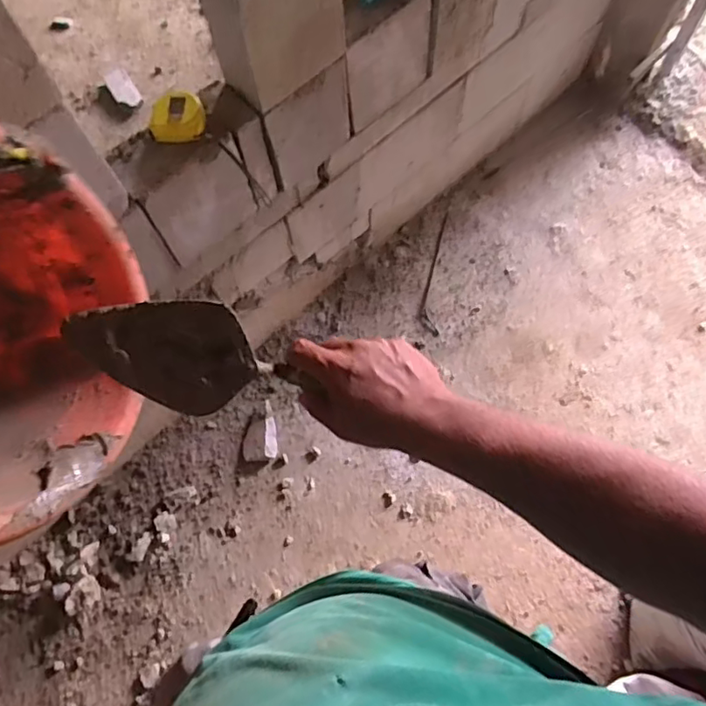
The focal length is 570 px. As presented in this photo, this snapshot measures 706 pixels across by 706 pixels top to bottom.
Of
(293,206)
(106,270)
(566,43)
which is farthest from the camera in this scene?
(566,43)

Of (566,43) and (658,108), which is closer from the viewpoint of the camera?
(566,43)

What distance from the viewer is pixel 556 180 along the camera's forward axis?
157.7cm

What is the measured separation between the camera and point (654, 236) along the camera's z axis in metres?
1.492

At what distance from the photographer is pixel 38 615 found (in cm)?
123.9

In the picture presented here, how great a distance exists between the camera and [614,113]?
62.97 inches

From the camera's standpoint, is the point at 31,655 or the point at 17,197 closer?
the point at 17,197

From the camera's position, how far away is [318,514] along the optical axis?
4.254ft

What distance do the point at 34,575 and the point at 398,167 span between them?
4.030ft

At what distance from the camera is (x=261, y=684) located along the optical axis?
30.7cm

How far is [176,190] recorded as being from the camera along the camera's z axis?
84.5 cm

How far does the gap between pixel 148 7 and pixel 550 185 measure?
1.437 m

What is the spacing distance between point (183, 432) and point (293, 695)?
1.156 m

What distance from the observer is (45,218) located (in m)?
0.452

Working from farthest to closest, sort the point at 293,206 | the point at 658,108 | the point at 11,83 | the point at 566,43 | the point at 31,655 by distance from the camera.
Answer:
the point at 658,108, the point at 566,43, the point at 31,655, the point at 293,206, the point at 11,83

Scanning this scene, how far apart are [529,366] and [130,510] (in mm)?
1008

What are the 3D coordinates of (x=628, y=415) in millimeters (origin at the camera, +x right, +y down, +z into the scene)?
(645, 146, 1324)

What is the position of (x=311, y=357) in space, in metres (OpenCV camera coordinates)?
(-0.033, 0.004, 0.451)

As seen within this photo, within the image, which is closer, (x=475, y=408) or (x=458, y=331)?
(x=475, y=408)

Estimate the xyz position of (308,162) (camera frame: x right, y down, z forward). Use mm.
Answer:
(-83, -349, 1040)

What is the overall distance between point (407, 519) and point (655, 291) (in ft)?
2.799

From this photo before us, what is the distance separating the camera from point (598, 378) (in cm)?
135.8

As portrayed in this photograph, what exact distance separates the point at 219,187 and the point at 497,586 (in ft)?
3.224
